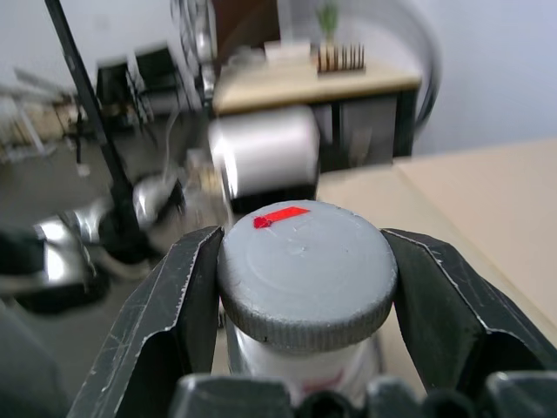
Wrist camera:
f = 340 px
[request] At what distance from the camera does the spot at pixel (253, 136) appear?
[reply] 0.135m
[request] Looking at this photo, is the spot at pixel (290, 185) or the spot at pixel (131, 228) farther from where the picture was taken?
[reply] the spot at pixel (131, 228)
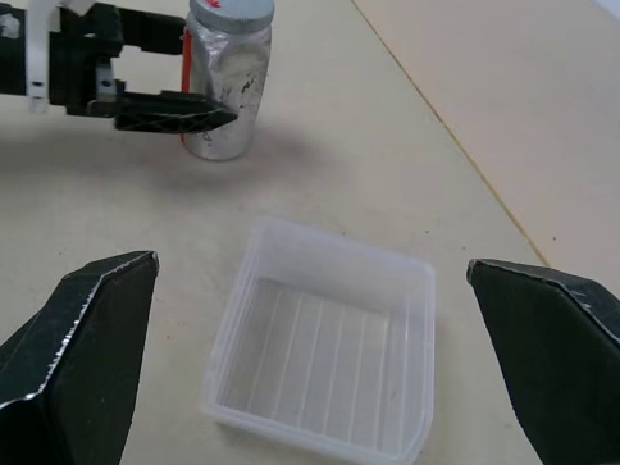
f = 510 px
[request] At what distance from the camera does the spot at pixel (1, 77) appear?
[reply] 0.254m
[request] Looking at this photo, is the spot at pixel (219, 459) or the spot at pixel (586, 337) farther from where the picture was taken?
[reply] the spot at pixel (219, 459)
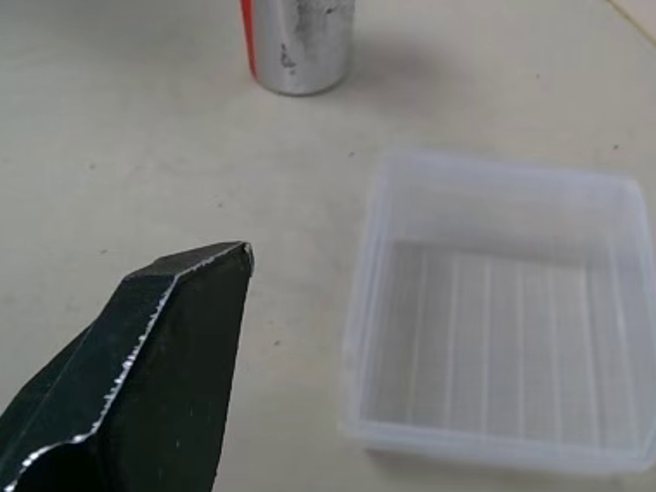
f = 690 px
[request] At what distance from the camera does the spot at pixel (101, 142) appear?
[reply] 0.315m
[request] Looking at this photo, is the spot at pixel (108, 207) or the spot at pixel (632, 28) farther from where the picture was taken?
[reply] the spot at pixel (632, 28)
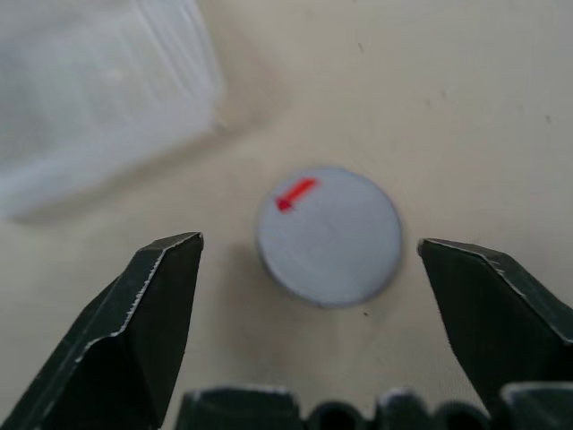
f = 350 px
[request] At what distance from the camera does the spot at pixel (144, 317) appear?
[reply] 0.064m
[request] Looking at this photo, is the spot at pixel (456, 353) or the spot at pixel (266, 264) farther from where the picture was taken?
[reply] the spot at pixel (266, 264)
